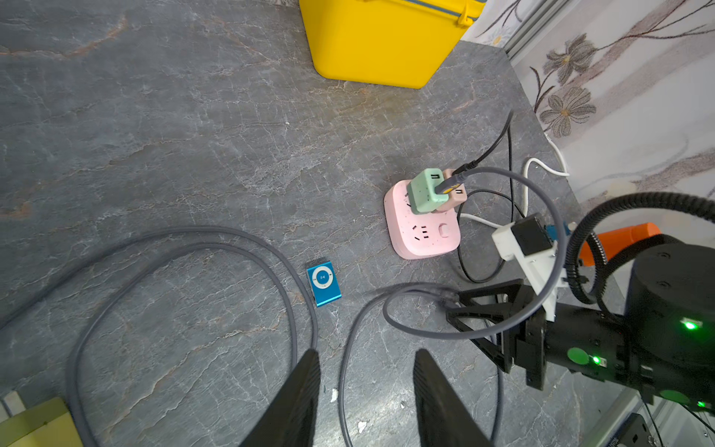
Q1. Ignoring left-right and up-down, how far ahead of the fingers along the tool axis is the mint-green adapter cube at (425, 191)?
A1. 21.5 centimetres

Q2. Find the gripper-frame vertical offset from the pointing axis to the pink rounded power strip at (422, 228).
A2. down 6.7 centimetres

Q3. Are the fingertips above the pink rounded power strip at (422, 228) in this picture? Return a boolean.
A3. false

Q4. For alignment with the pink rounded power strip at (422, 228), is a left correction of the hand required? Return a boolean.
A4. false

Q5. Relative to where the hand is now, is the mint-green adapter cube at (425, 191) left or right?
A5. right

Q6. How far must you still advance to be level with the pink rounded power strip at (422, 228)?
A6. 22.2 centimetres

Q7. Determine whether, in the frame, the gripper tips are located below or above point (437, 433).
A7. above

